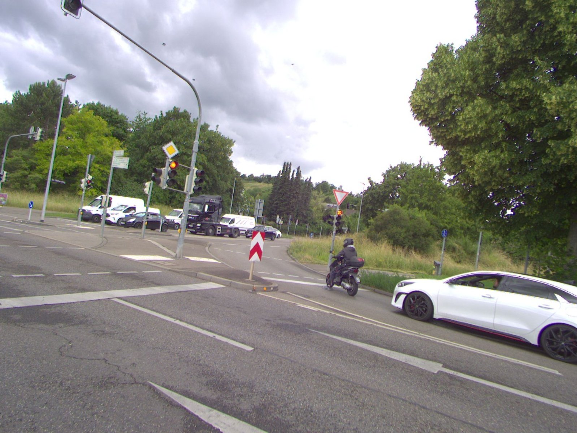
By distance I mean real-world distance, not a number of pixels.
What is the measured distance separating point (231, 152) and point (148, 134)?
14345mm

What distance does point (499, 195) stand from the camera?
11367mm

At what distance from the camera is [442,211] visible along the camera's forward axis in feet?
108

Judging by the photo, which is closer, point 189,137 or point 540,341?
point 540,341

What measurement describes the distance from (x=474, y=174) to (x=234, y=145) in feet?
186

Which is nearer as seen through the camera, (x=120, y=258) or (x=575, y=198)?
(x=575, y=198)

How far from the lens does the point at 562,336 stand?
6496 mm

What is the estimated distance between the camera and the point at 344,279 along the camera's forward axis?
11.0m

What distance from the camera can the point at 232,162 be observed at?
62.7 meters

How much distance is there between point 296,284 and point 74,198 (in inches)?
1732

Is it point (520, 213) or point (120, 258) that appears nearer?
point (120, 258)

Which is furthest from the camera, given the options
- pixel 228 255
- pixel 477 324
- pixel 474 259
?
pixel 474 259

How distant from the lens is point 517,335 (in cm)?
691

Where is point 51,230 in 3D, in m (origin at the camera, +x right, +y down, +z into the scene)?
(-11.13, 0.65, 16.38)

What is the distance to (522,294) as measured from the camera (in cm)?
713

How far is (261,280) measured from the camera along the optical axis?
30.8 ft

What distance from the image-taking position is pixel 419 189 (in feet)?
116

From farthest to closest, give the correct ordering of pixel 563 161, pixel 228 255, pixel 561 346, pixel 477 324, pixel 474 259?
pixel 474 259
pixel 228 255
pixel 563 161
pixel 477 324
pixel 561 346

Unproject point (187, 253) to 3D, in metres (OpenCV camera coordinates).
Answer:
(-4.11, 1.45, 14.29)

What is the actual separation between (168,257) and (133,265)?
2547 mm

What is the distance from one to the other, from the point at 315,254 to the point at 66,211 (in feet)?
93.9

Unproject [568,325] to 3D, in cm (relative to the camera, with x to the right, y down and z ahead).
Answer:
(498, 187, 644)

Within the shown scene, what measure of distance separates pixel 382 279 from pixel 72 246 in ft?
35.6
